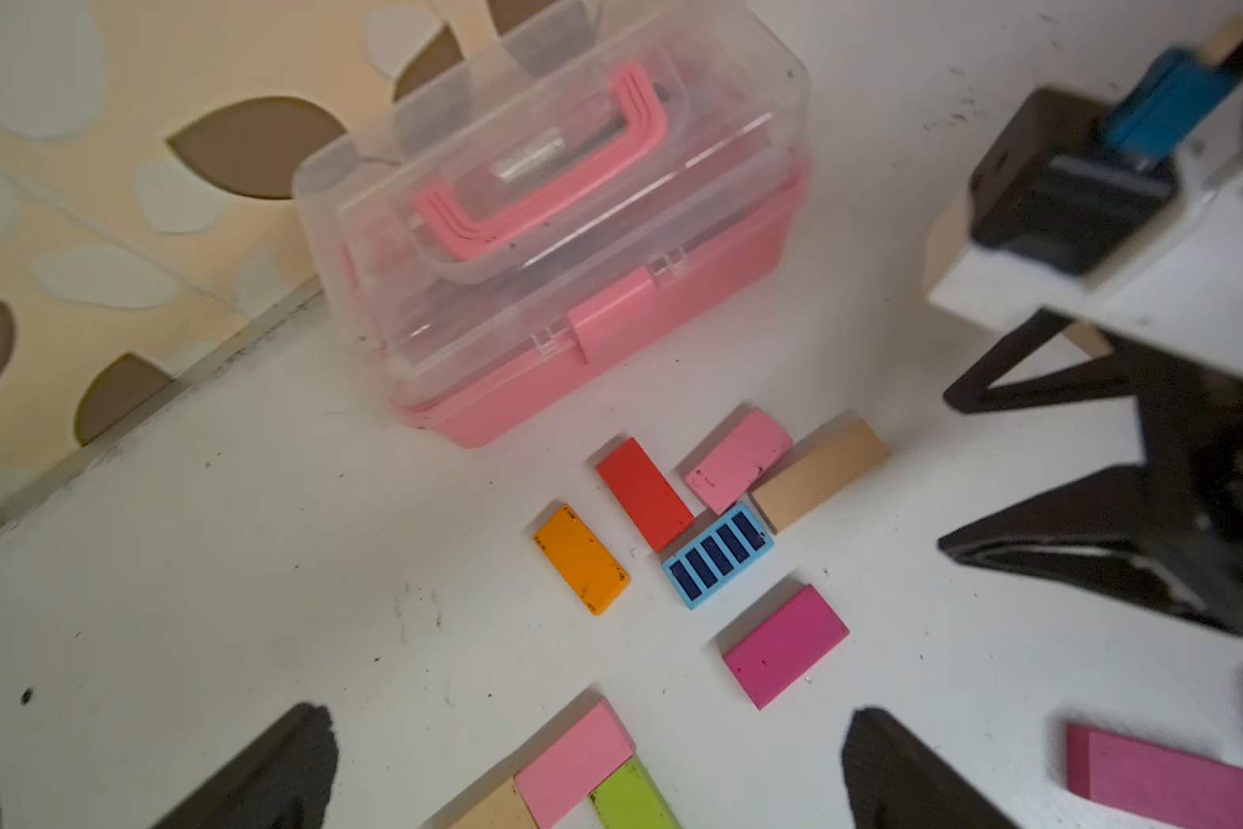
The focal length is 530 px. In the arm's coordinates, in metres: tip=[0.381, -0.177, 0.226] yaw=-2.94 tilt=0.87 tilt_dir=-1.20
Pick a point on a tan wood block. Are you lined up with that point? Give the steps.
Tan wood block: pixel (820, 476)
Going straight down, the gripper lands at: (668, 682)
Error right in the image ≈ 0.090 m
Error up in the image ≈ 0.098 m
Image right, in the arm's axes = (cos(yaw), sin(yaw)) = (cos(-2.94), sin(-2.94)) = (-0.980, -0.200)
Image up, in the arm's axes = (-sin(yaw), cos(yaw)) = (0.200, -0.980)
Move = error right × image right + error up × image up = 0.090 × (-0.980, -0.200) + 0.098 × (0.200, -0.980) = (-0.069, -0.114) m
Goal = tip + move = (0.381, -0.177) + (-0.069, -0.114) = (0.312, -0.291) m
Length of the move = √((-0.069)² + (-0.114)²) = 0.133 m
Lined up (within 0.02 m)? 0.133 ≥ 0.02, so no
